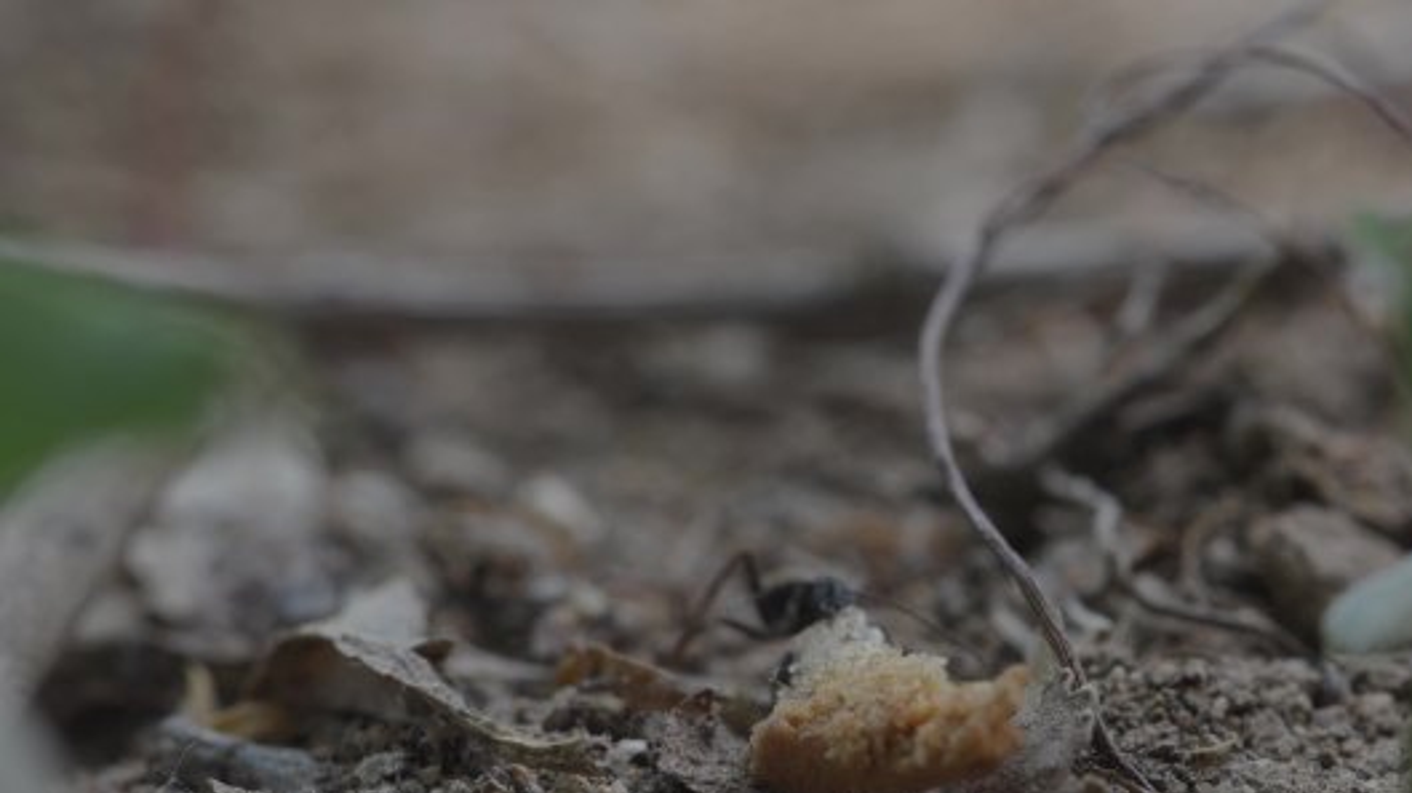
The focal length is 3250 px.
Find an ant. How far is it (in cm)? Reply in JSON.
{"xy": [778, 604], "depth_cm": 18.7}
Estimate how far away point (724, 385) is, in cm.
27.1
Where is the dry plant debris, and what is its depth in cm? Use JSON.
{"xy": [393, 676], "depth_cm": 17.1}
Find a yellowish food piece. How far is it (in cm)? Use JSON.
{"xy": [879, 719], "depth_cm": 15.4}
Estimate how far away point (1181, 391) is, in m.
0.223
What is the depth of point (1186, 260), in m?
0.257
